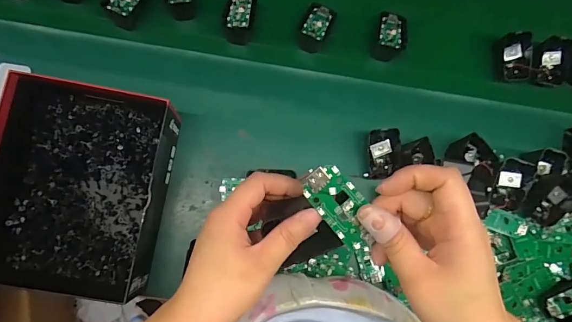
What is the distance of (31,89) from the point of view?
454 mm

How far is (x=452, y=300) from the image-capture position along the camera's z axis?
8.13 inches

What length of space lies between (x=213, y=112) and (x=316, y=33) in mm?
185

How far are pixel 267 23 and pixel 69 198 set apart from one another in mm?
375

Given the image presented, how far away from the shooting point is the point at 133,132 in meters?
0.479

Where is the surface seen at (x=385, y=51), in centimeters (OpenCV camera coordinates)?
(14.4, -15.9, 54.0)

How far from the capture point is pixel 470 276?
205mm

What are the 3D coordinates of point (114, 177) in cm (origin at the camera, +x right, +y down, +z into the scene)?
(-23.4, 2.3, 48.2)

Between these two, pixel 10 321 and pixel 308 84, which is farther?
pixel 10 321

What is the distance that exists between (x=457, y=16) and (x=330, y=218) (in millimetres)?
764

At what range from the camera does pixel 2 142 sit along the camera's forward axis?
40.9 centimetres

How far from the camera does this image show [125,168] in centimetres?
48.2

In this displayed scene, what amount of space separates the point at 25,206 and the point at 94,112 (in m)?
0.148

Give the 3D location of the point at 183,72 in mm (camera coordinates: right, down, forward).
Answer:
(-152, -131, 529)

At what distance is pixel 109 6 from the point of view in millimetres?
499

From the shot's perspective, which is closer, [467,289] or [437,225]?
[467,289]

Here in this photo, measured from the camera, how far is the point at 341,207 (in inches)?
9.68

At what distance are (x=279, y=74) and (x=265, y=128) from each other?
80mm

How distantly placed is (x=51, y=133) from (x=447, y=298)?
488mm

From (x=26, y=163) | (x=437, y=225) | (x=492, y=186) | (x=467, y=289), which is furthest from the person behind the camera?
(x=492, y=186)

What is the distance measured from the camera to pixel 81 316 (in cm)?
90.5

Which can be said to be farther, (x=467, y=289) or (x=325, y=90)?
(x=325, y=90)

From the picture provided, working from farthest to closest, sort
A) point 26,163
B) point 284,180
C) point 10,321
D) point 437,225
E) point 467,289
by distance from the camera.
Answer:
1. point 10,321
2. point 26,163
3. point 284,180
4. point 437,225
5. point 467,289
